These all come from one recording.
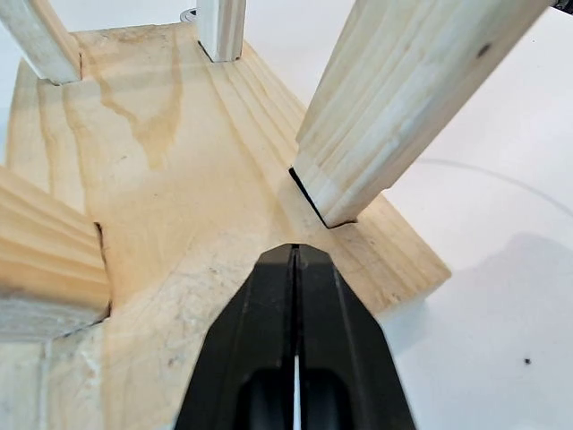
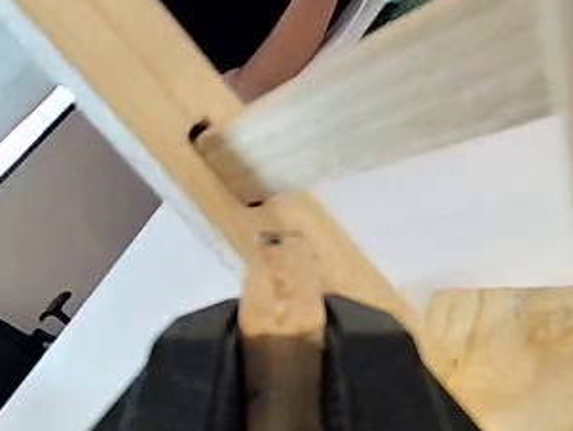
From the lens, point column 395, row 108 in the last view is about 12.2 cm away.
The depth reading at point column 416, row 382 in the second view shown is 7.2 cm.
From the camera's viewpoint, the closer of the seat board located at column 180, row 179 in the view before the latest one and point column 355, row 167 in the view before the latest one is point column 355, row 167 in the view before the latest one.
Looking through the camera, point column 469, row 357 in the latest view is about 19.9 cm away.
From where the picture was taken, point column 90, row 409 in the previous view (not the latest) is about 8.0 cm away.
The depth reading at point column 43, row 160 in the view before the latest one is 12.9 cm.
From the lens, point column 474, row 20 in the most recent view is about 10.2 cm away.
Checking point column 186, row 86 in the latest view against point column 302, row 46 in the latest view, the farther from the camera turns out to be point column 302, row 46 in the latest view.
